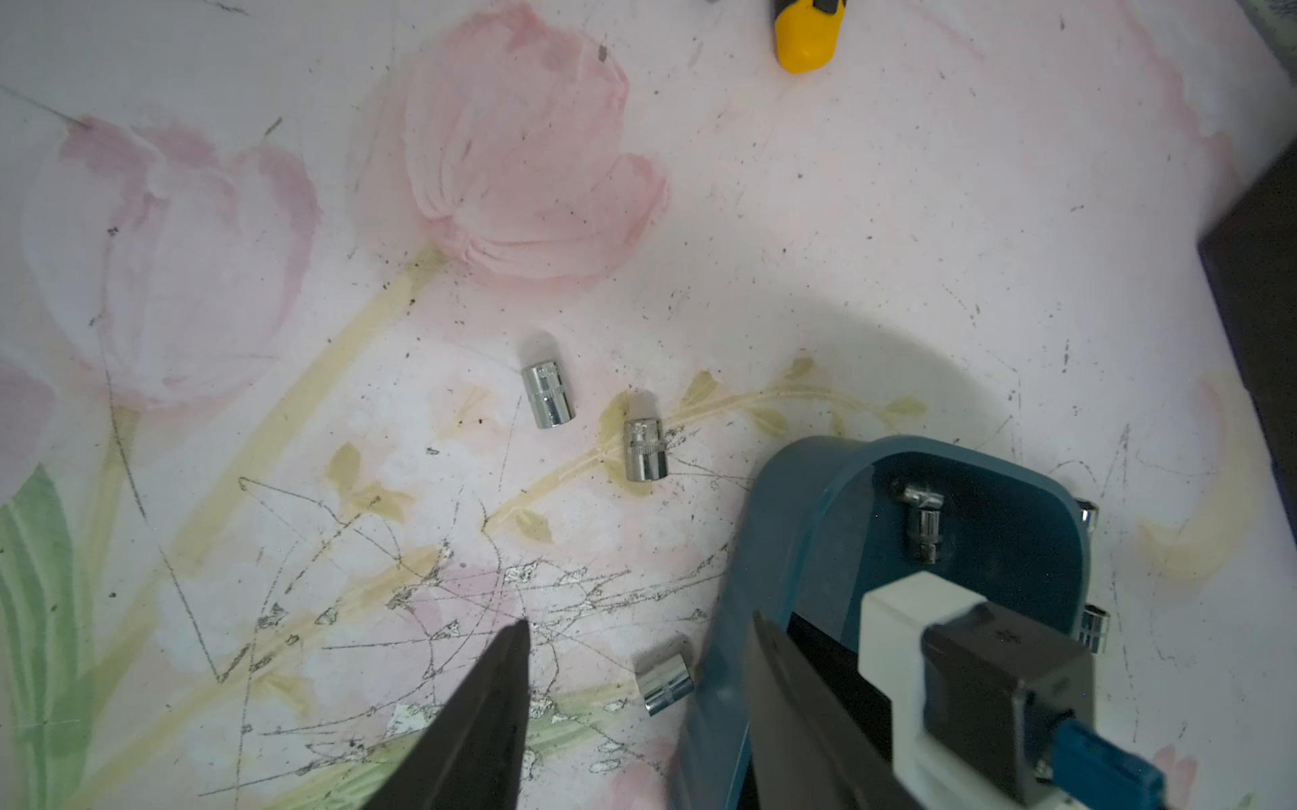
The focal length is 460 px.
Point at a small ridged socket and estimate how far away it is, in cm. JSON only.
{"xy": [542, 381], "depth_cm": 19.2}
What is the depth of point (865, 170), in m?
0.241
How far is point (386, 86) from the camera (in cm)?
18.1
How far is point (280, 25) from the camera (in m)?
0.170
